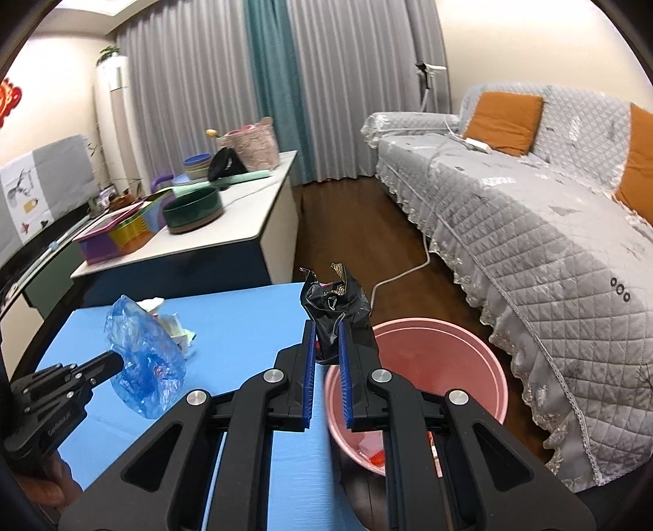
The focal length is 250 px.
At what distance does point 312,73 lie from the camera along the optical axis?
5.330ft

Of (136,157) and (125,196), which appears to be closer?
(125,196)

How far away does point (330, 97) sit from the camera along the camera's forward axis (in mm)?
1750

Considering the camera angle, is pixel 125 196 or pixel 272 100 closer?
pixel 125 196

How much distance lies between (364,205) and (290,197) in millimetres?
838

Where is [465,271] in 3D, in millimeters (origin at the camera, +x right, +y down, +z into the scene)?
(416, 10, 670)

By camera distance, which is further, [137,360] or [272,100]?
[272,100]

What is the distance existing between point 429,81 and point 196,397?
2327mm

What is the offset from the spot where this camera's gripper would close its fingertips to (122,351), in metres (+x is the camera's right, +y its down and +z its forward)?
(-0.177, 0.036, 0.024)

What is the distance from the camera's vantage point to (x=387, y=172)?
1.39 metres

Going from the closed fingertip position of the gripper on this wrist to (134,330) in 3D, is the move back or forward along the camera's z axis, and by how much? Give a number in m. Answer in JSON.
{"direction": "forward", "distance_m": 0.049}

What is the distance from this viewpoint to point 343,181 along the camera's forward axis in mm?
2138

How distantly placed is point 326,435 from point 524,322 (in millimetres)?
470

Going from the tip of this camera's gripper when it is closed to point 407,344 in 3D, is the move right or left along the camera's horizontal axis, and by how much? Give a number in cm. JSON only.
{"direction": "right", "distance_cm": 13.2}

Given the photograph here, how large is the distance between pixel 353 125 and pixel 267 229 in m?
1.86

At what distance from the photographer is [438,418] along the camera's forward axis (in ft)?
0.20

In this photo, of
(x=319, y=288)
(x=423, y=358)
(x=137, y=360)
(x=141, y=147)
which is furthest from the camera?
(x=141, y=147)

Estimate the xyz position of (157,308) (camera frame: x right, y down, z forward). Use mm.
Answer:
(-278, 67, 342)

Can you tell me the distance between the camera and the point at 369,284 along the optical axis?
0.92 m

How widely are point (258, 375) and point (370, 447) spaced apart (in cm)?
48.2

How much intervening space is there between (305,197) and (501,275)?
1.59 m

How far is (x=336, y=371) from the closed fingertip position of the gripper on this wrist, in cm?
22.0

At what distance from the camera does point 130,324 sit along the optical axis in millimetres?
179

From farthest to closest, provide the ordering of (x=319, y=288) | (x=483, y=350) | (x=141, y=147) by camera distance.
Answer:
(x=141, y=147) > (x=483, y=350) > (x=319, y=288)

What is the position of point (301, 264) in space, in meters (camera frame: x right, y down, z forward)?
(-0.107, -0.015, 1.091)

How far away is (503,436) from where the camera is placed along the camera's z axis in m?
0.04

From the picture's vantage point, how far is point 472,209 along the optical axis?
58.2cm
